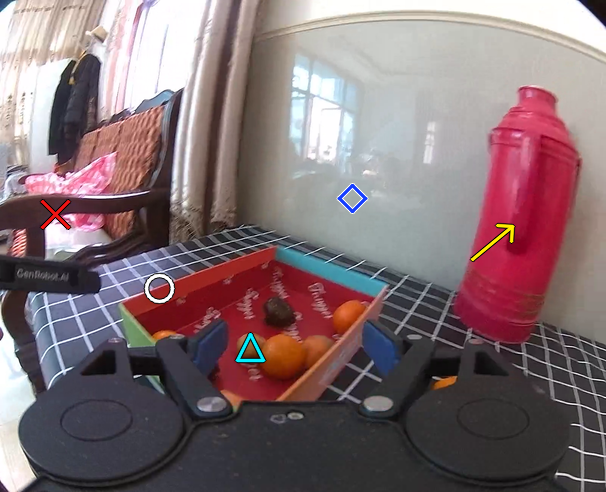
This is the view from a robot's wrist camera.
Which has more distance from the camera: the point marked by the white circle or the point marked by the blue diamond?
The point marked by the blue diamond is deeper.
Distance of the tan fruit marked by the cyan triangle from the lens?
That's 24.2 centimetres.
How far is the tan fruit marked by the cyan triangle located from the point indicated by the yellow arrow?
About 31.1 centimetres, straight-line.
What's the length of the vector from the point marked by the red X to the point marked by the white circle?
Roughly 50.0 centimetres.
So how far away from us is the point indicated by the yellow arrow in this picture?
Its depth is about 25.3 centimetres.
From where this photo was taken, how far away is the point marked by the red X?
Maybe 46.9 centimetres.
